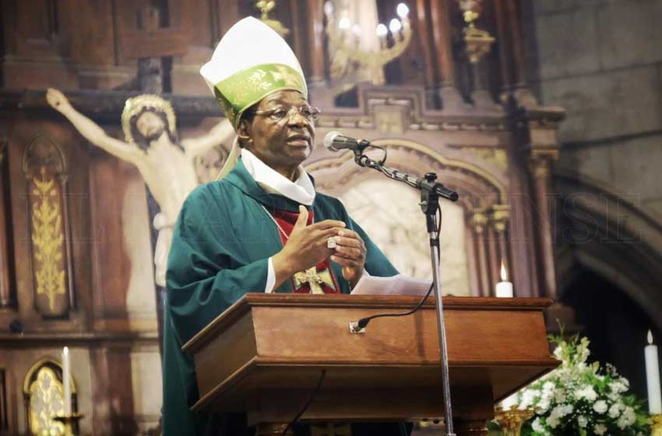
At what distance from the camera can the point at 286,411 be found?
6.79 meters

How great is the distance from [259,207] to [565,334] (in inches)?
298

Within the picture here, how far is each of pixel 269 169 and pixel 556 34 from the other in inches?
385

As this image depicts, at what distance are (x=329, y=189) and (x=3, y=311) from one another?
233 cm

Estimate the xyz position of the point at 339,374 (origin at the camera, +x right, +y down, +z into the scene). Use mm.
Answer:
(20, 386, 6684)

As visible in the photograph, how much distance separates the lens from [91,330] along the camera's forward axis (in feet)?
45.7

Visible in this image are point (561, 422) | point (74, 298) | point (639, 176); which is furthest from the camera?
point (639, 176)

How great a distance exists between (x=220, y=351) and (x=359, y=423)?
104 centimetres

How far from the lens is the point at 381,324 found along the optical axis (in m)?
6.70

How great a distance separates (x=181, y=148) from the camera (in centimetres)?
1453

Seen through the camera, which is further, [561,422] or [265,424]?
[561,422]

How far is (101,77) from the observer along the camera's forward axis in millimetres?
14648

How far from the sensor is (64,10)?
14695 millimetres

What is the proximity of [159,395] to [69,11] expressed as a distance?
7.29 feet

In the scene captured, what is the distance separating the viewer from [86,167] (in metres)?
14.3

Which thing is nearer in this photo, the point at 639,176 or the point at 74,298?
the point at 74,298

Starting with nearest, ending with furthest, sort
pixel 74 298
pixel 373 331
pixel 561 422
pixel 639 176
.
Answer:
pixel 373 331
pixel 561 422
pixel 74 298
pixel 639 176

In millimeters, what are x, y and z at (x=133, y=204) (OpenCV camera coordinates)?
(-1048, -71, 14383)

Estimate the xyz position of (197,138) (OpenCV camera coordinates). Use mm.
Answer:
(-725, -431, 14672)

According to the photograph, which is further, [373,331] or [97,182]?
[97,182]

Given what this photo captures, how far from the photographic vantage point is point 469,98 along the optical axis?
16.5 metres

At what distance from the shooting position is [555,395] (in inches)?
439

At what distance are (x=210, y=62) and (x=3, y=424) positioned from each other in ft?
15.4
